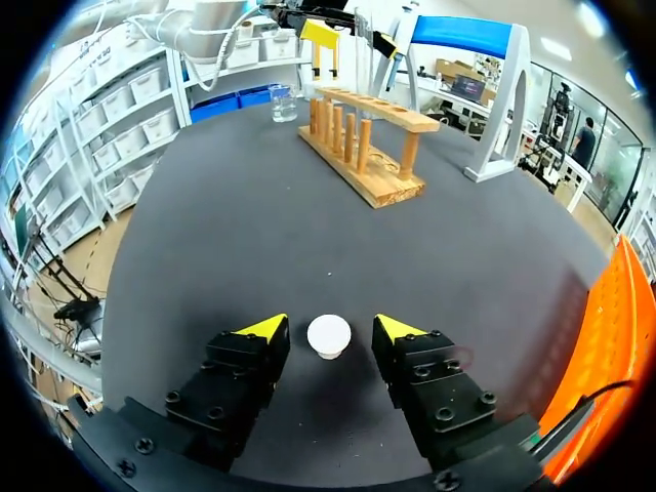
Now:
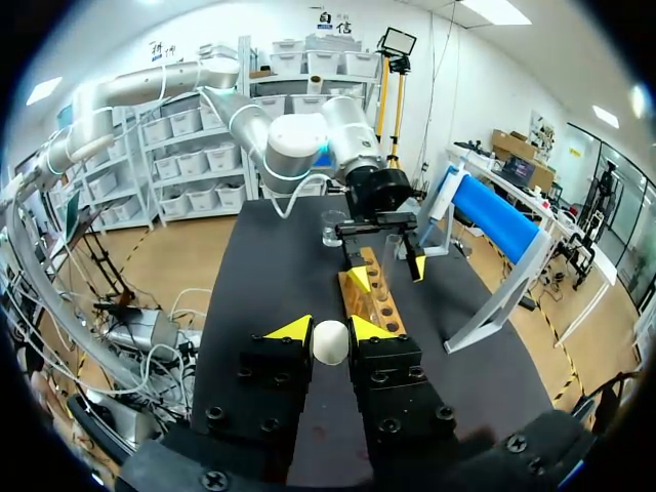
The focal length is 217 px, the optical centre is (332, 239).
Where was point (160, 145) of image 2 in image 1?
[95, 134]
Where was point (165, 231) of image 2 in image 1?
[116, 224]
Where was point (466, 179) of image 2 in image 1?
[423, 18]
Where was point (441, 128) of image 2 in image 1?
hidden
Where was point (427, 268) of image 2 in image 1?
hidden
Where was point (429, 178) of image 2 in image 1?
hidden
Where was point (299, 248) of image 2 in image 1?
[246, 130]
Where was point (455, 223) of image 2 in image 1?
hidden
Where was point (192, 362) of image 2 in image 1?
hidden
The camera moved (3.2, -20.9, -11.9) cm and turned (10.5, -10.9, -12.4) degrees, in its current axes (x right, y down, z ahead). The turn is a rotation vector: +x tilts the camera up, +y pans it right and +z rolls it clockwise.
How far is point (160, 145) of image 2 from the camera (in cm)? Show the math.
Same point in image 1: (95, 134)
Lens distortion: too large to triangulate
Depth by eye ≈ 145.0 cm
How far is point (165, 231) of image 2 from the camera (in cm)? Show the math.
Same point in image 1: (116, 224)
Lens distortion: too large to triangulate
Depth by eye ≈ 192.9 cm
